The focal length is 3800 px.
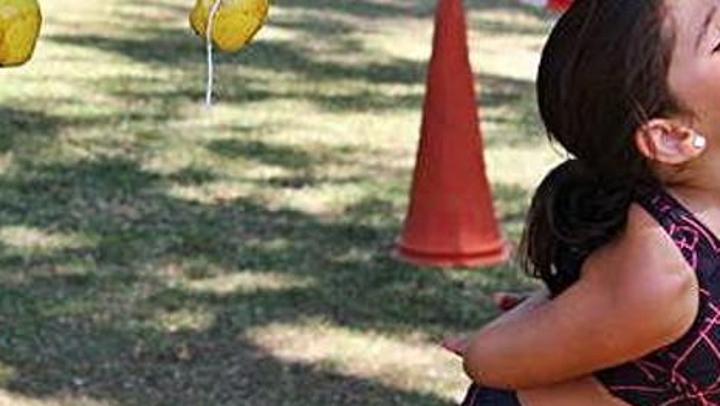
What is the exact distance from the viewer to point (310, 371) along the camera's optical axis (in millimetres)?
9976

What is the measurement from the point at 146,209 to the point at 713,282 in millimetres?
7702

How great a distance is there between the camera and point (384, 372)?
9.96 meters

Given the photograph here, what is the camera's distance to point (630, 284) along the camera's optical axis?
467cm

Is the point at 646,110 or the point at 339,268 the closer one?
the point at 646,110

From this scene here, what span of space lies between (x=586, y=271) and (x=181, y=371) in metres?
5.15

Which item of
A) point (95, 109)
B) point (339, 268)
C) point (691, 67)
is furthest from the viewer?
point (95, 109)

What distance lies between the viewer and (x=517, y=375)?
15.9 feet

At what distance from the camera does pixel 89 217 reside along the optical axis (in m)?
12.1

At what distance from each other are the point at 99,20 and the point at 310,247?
6.69 m

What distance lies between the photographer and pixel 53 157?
13.3 m

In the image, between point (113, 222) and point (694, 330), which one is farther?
point (113, 222)

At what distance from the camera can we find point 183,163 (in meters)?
13.4

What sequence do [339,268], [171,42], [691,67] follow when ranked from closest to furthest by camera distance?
[691,67]
[339,268]
[171,42]

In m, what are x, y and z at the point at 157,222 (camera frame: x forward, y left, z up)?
(12.08, 0.65, -0.06)

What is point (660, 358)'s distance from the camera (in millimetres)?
4768

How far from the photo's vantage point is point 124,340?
10.2m

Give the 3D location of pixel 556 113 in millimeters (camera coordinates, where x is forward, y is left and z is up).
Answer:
(4744, -245, 111)

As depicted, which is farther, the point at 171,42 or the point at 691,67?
the point at 171,42

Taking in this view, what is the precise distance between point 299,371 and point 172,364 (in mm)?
334

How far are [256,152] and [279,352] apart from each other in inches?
143

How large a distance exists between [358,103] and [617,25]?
1096 centimetres

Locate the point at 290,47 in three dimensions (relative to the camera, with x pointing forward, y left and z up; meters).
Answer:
(17.50, 0.32, 0.72)
